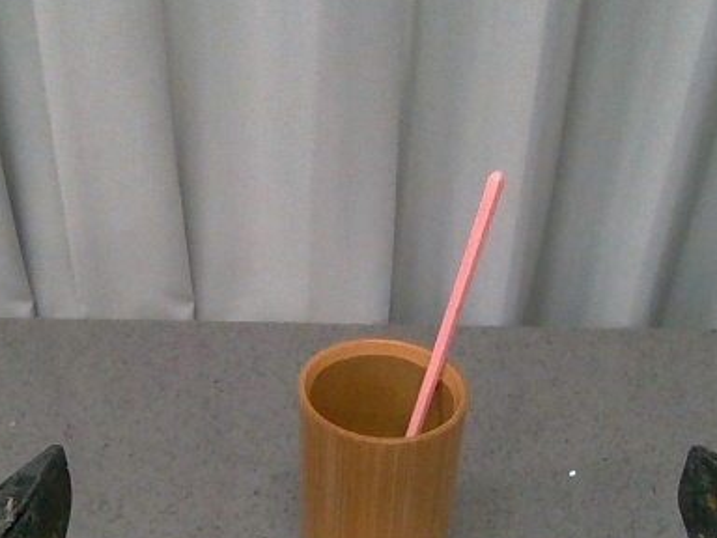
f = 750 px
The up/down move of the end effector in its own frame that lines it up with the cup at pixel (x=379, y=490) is 0.181 metres down.
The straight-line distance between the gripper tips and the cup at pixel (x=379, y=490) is 0.256 metres.
